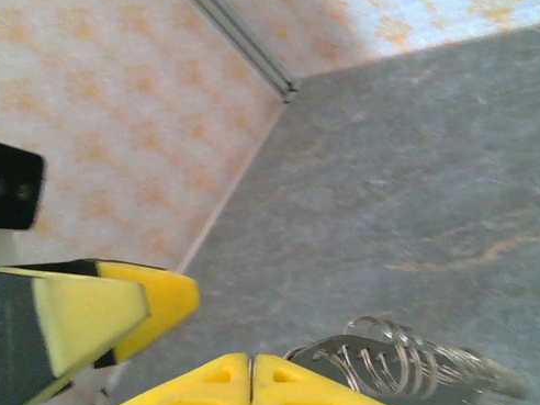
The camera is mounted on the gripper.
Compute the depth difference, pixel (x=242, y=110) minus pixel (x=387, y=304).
43.1 centimetres.
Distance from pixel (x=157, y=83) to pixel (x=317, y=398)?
73.6 centimetres.
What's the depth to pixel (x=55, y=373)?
14.4 centimetres.
